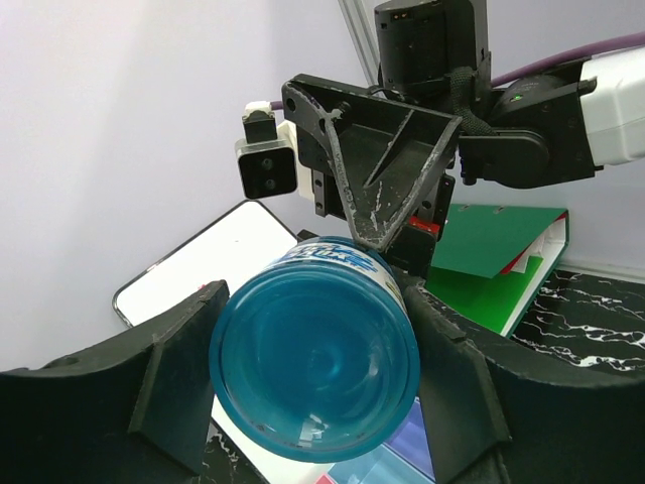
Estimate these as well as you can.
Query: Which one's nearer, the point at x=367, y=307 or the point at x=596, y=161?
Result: the point at x=367, y=307
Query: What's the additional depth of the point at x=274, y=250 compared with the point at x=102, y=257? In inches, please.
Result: 3.7 inches
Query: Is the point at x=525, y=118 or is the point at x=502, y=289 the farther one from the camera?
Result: the point at x=502, y=289
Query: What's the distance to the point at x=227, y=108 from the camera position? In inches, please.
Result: 26.5 inches
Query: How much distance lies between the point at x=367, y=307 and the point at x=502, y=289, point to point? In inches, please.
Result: 27.1 inches
